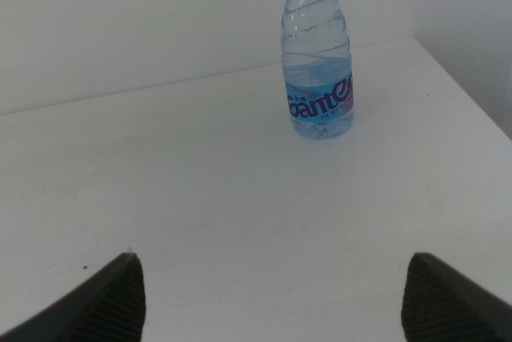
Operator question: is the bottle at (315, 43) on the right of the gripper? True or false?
true
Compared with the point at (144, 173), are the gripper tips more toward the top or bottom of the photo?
The gripper tips are nearer the bottom of the photo than the point at (144, 173).
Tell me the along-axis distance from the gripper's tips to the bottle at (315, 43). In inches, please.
Something like 11.4 in.
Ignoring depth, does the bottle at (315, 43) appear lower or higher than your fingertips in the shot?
The bottle at (315, 43) is higher in the shot.
